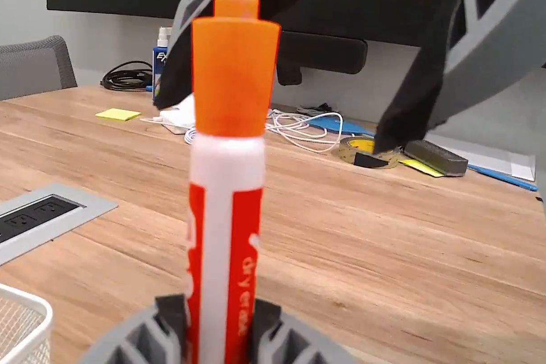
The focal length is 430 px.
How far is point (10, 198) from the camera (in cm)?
55.3
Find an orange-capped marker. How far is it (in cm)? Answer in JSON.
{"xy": [234, 44], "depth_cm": 8.3}
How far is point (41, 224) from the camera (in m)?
0.498
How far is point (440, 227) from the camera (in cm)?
57.2
